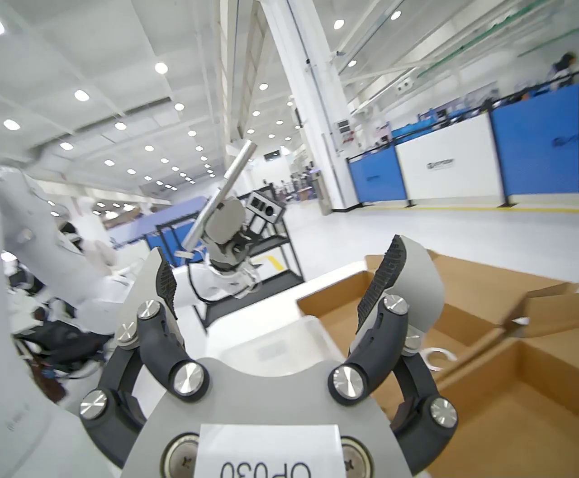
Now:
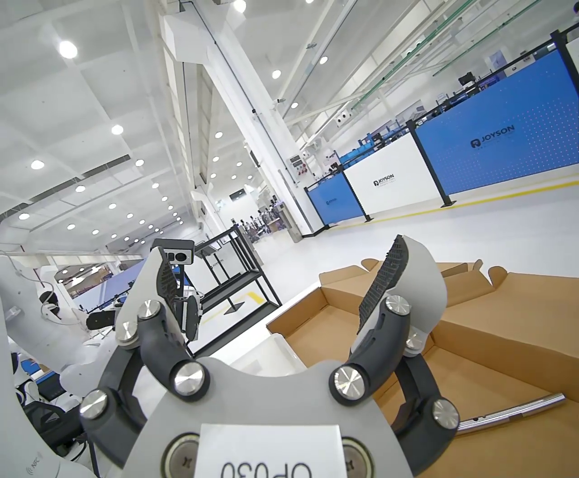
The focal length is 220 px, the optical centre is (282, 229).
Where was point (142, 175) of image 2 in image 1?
[180, 121]
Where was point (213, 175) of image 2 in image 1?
[251, 131]
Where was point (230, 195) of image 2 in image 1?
[265, 155]
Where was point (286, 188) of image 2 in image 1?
[326, 155]
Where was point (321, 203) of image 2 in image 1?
[361, 178]
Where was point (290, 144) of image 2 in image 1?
[341, 106]
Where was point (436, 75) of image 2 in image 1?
[521, 56]
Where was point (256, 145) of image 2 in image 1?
[303, 102]
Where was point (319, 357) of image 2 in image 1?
hidden
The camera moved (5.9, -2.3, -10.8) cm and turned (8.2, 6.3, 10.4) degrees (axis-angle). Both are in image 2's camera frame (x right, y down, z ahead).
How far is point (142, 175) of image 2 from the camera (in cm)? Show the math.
Match in image 1: (180, 121)
Lens distortion: small
Corrected for the turn = (180, 121) rotated by (-8.2, -6.3, -10.4) degrees = (140, 174)
Disparity in x = 140 - 142 = -2 px, too small to triangulate
Depth by eye ≈ 499.0 cm
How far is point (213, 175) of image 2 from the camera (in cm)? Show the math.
Match in image 1: (251, 131)
Lens distortion: small
Corrected for the turn = (251, 131) rotated by (-8.2, -6.3, -10.4) degrees = (214, 174)
Disparity in x = 214 - 213 = 1 px, too small to triangulate
Depth by eye ≈ 542.1 cm
